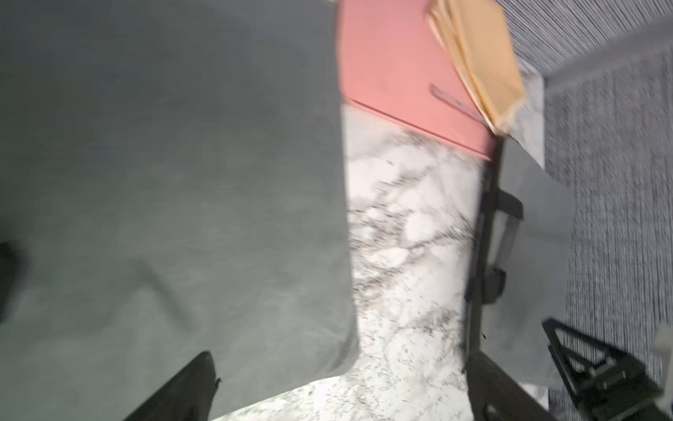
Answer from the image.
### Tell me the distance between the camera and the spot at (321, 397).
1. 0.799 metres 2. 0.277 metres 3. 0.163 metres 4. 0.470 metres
2.

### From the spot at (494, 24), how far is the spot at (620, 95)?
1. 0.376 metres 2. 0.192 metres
1.

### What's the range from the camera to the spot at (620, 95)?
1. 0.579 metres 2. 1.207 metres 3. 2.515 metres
1.

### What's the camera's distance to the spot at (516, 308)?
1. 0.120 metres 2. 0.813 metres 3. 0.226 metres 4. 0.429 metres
4.

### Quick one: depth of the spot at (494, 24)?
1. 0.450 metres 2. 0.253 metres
1.

